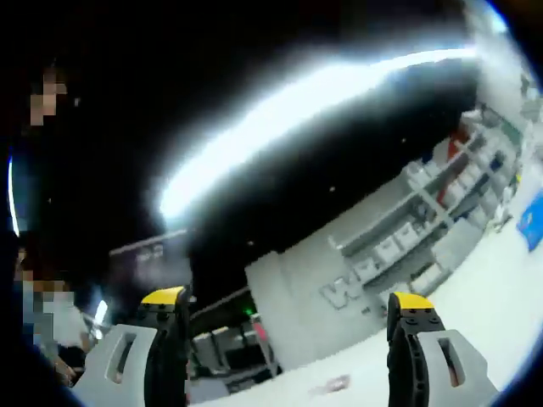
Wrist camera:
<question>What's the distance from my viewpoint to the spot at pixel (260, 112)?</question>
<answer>124 cm</answer>
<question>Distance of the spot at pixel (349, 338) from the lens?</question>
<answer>158 cm</answer>
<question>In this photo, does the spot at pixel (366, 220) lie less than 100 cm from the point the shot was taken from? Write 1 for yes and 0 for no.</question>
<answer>0</answer>
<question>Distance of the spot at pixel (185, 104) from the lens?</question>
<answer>106 cm</answer>
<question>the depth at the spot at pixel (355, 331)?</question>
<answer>160 cm</answer>
